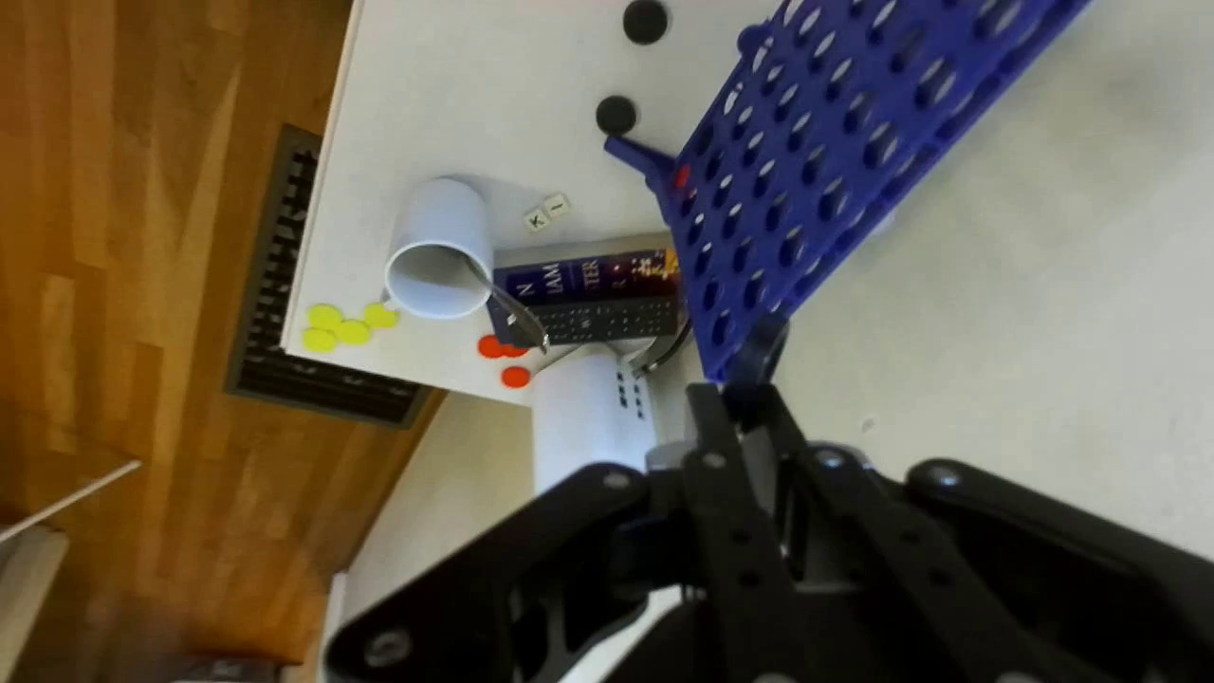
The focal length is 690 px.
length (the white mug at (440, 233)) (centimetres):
11.3
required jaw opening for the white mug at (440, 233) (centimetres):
7.5
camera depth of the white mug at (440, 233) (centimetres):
51.1
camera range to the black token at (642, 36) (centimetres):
50.8
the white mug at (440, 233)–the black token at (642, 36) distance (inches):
8.1
